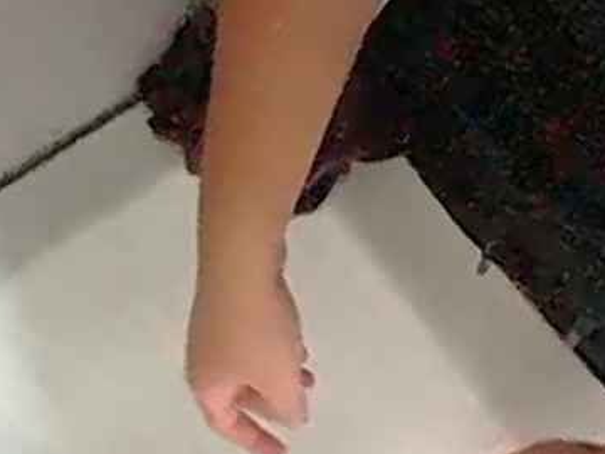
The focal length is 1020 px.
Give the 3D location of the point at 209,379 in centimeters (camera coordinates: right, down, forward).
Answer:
(-5.3, 8.7, 58.1)

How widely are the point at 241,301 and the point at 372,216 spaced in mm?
191

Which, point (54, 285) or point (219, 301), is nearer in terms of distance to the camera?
point (219, 301)

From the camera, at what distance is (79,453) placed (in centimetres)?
73.1

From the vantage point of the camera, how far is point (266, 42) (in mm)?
501

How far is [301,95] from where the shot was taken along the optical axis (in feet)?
1.694

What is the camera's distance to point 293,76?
20.05 inches

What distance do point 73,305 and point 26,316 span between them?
3.4cm

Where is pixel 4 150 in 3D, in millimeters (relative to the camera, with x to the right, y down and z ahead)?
(-201, -51, 693)

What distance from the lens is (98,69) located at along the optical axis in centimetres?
70.4

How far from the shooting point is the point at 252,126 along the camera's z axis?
51.4cm

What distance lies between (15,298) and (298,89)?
294 millimetres

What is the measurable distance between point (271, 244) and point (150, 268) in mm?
230

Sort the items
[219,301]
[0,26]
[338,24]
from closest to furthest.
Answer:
1. [338,24]
2. [219,301]
3. [0,26]

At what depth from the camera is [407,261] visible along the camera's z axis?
71.6 cm

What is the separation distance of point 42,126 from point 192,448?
0.258 m

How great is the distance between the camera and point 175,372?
761 millimetres

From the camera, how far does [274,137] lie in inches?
20.41

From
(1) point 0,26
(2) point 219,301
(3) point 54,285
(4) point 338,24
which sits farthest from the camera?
(3) point 54,285

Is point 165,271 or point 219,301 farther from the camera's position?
point 165,271

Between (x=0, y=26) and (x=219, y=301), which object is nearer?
(x=219, y=301)

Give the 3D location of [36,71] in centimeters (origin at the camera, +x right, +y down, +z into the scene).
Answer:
(-17.5, -10.2, 67.5)

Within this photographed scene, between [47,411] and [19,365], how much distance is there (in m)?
0.039
